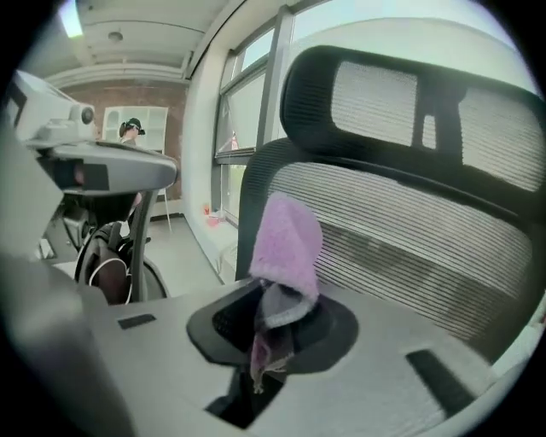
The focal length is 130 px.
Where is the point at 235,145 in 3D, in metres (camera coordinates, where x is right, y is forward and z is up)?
(-0.442, 1.326, 0.788)

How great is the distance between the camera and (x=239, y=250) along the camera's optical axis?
227mm

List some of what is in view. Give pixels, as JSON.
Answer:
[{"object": "mesh backrest", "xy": [409, 248]}, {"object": "purple cloth", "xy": [287, 243]}]

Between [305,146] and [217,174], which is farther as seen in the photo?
[217,174]

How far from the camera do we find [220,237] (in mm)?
1071

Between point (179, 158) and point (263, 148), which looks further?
point (179, 158)

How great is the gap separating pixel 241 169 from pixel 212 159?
18.31 inches

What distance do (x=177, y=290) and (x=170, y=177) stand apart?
1337 mm

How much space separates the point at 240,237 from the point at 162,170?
0.531 ft

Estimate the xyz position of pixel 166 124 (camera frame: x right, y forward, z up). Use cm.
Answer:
(-188.1, 158.1, 159.4)

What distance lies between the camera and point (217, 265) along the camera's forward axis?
92.3 centimetres

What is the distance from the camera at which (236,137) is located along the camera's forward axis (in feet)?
4.177

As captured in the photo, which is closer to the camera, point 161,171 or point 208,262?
point 161,171

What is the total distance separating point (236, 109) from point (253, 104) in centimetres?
34.6

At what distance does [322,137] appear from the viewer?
130 mm

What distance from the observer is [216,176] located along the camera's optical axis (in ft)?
5.028

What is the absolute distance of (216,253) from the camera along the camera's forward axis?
923 mm

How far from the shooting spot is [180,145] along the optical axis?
6.236 ft
